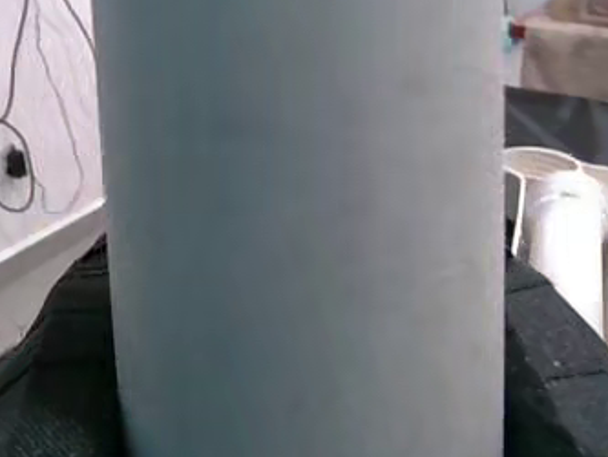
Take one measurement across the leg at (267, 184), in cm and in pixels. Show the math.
Real size: about 3.5 cm
Edge pixels: (106, 186), (501, 182)
Apparent size = sqrt((501 - 106)^2 + (186 - 182)^2) = 395 px
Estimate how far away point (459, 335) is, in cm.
6.1
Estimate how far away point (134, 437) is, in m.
0.065
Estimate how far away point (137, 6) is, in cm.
6.1
